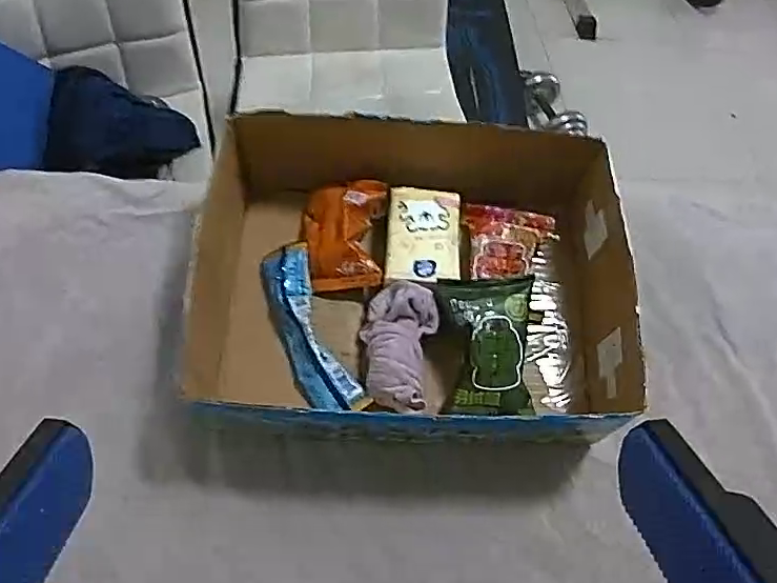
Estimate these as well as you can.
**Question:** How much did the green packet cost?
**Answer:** Can't tell from the photo

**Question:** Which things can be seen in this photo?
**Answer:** An open cardboard box holds orange, cream, red, green and blue packets and a rolled lilac cloth, with pale quilted seats and dark blue fabric behind it.

**Question:** what is distance between the red bag at pixel (505,240) and the cream pack at pixel (423,235)
I need it in centimetres.
**Answer:** 8.0

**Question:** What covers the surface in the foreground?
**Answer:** A pale, plain cloth

**Question:** Is the width of the cream pack at pixel (423,235) above 10 cm?
**Answer:** No

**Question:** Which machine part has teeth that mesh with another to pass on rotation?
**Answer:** A gear

